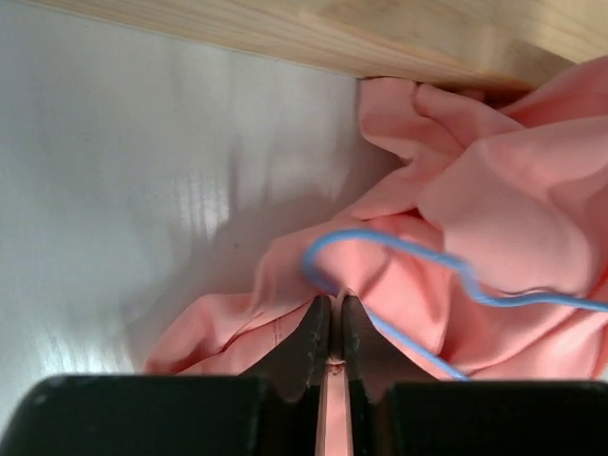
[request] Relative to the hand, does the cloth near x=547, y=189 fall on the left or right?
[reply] Right.
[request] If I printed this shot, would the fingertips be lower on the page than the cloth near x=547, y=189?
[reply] Yes.
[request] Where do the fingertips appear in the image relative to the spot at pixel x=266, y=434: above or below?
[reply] Above.
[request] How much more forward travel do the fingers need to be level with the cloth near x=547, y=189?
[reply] Approx. 3.4 centimetres.
